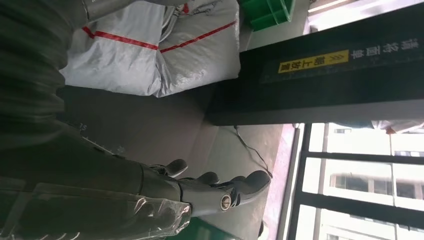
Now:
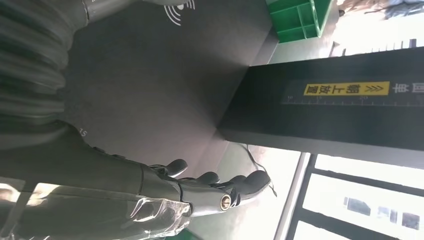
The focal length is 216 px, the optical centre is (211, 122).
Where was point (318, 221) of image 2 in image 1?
[319, 202]
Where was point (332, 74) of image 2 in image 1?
[301, 51]
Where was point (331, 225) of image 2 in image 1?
[332, 204]
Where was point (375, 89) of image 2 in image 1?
[337, 58]
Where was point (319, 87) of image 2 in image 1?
[290, 64]
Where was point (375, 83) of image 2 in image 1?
[337, 52]
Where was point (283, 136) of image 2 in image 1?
[264, 111]
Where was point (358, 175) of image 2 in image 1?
[351, 153]
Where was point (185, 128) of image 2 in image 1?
[175, 116]
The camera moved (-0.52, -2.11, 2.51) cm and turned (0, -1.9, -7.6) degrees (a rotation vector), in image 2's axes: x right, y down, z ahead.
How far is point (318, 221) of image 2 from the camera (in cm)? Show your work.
In image 1: (319, 202)
Lens distortion: small
Corrected for the turn = (319, 202) rotated by (0, 1.9, 7.6) degrees = (316, 218)
Shift in y = 218 - 221 = -3 px, too small to triangulate
Depth by eye ~ 189.1 cm
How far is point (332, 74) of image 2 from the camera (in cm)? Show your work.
In image 1: (301, 51)
Lens distortion: small
Corrected for the turn = (301, 51) rotated by (0, 1.9, 7.6) degrees = (318, 63)
Shift in x = 318 - 332 = -14 px
Pixels from centre = 318 - 211 = 107 px
Depth = (focal length * move right - pixels from centre * move ahead) / shift = (216 * (-0.52) - 107 * 2.51) / (-14) = (-112.32 - 268.57) / (-14) = -380.89 / (-14) = 27.2 cm
